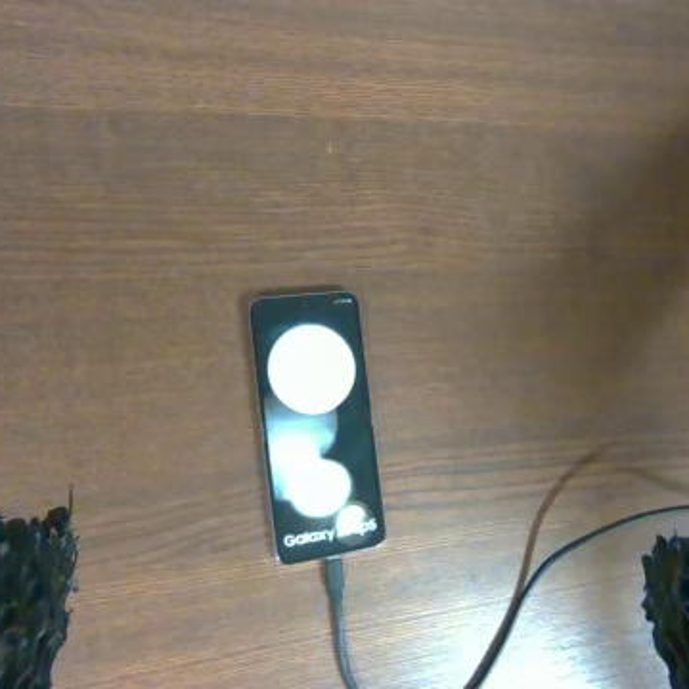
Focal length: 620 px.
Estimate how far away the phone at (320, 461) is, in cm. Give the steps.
Actual span ~ 16.7 cm
Edge pixels: (302, 293), (331, 555)
Span in pixels = sqrt((331 - 302)**2 + (555 - 293)**2) = 264 px
Depth = focal length * actual span / span in pixels = 620 * 16.7 / 264 = 39.2 cm
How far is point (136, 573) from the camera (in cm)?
35.9
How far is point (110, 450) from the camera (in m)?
0.362
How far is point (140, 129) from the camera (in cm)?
38.6
